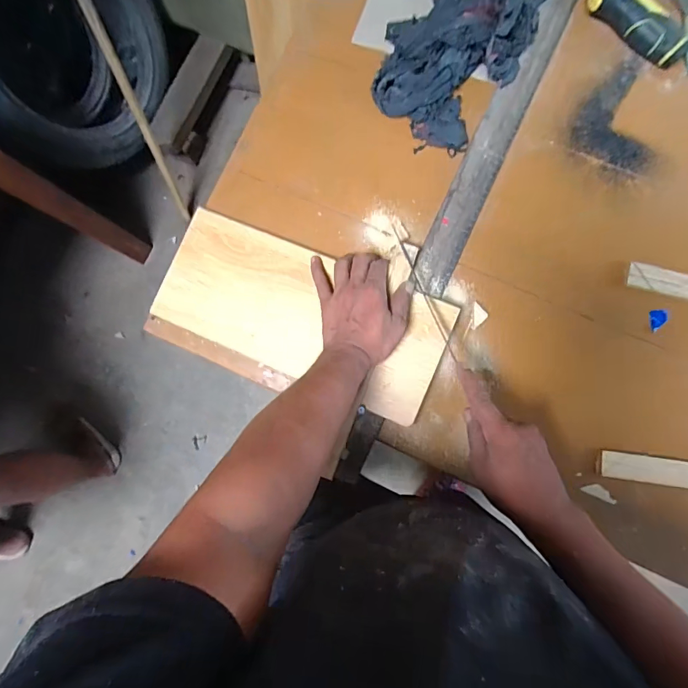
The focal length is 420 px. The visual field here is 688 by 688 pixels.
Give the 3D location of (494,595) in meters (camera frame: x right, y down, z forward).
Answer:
(0.094, 0.156, 0.263)

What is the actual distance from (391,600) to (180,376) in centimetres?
125.7

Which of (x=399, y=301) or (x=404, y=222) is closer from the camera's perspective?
(x=399, y=301)

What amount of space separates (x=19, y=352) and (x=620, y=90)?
5.588 ft

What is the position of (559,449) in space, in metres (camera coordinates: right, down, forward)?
(0.266, 0.130, 0.523)

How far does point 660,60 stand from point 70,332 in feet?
5.27

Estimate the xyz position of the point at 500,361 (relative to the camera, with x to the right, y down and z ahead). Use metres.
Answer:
(0.201, 0.023, 0.544)

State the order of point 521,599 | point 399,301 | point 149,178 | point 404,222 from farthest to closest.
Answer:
point 149,178 → point 404,222 → point 399,301 → point 521,599

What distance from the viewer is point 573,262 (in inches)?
20.71

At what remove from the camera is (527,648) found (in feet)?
0.77

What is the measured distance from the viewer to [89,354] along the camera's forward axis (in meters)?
1.42

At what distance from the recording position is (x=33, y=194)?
3.294 feet

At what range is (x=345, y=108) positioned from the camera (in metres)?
0.58

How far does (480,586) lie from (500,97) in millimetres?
559

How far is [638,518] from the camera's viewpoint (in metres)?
0.50

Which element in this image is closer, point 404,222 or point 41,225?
point 404,222

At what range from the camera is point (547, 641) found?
24.3cm

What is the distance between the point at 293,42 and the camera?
587 millimetres

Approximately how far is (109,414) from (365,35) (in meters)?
1.30

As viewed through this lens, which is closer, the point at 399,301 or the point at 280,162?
the point at 399,301

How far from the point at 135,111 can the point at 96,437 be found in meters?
0.95

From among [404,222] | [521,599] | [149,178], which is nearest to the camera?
[521,599]

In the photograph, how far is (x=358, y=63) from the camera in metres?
0.58
